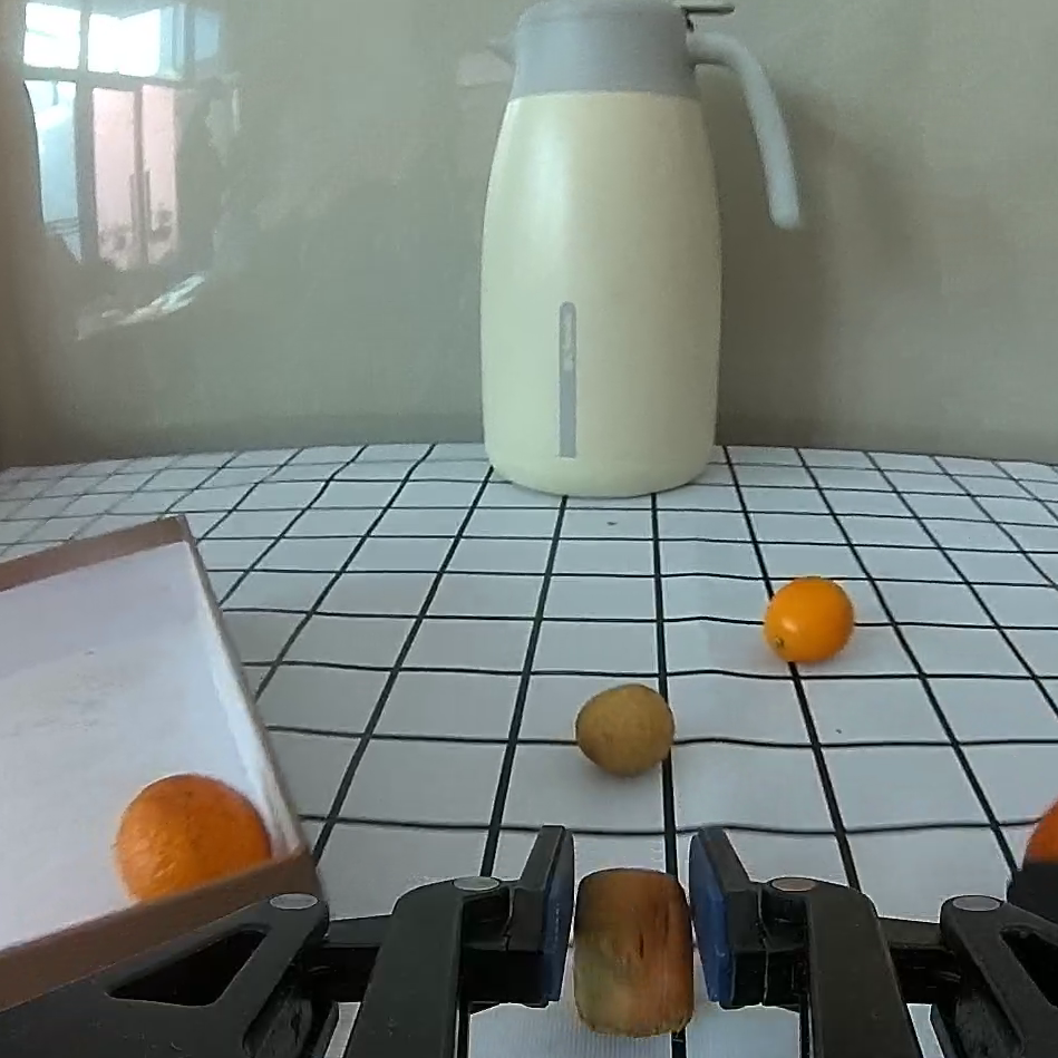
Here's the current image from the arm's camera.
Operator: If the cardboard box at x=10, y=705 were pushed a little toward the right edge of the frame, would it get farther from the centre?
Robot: No.
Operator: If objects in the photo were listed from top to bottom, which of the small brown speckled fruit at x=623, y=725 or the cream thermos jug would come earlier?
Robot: The cream thermos jug.
